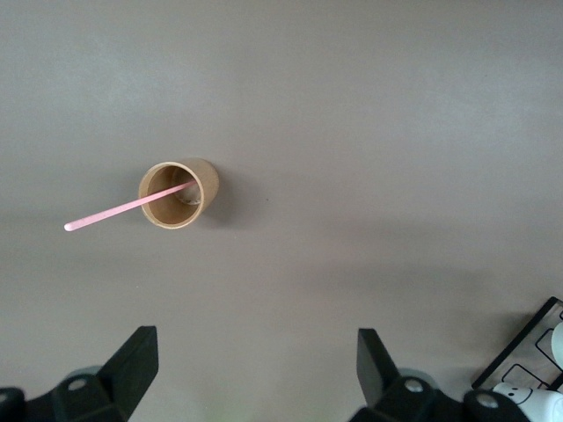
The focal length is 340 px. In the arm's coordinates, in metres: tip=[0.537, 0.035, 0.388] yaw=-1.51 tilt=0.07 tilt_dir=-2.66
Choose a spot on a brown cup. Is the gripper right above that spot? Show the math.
Brown cup: at (172, 211)
Going straight down, the gripper lands at: (267, 205)
Error right in the picture ≈ -0.130 m
Error up in the picture ≈ 0.007 m
Picture right, in the arm's axes = (cos(yaw), sin(yaw)) = (cos(-1.51), sin(-1.51)) = (0.061, -0.998)
Picture up, in the arm's axes = (-sin(yaw), cos(yaw)) = (0.998, 0.061)
Move = error right · picture right + error up · picture up = -0.130 · (0.061, -0.998) + 0.007 · (0.998, 0.061) = (-0.001, 0.130) m
Goal = tip + move = (0.537, 0.035) + (-0.001, 0.130) = (0.536, 0.165) m
Length of the move = √((-0.001)² + 0.130²) = 0.130 m
Lined up (within 0.02 m)? 0.130 ≥ 0.02, so no
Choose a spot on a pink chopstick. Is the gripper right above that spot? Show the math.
Pink chopstick: at (89, 220)
Going straight down, the gripper lands at: (267, 205)
Error right in the picture ≈ -0.171 m
Error up in the picture ≈ 0.024 m, after correcting for the viewing angle (in raw pixels, the point is below the landing spot)
Picture right, in the arm's axes = (cos(yaw), sin(yaw)) = (cos(-1.51), sin(-1.51)) = (0.061, -0.998)
Picture up, in the arm's axes = (-sin(yaw), cos(yaw)) = (0.998, 0.061)
Move = error right · picture right + error up · picture up = -0.171 · (0.061, -0.998) + 0.024 · (0.998, 0.061) = (0.014, 0.172) m
Goal = tip + move = (0.537, 0.035) + (0.014, 0.172) = (0.551, 0.207) m
Length of the move = √(0.014² + 0.172²) = 0.173 m
Lined up (within 0.02 m)? 0.173 ≥ 0.02, so no
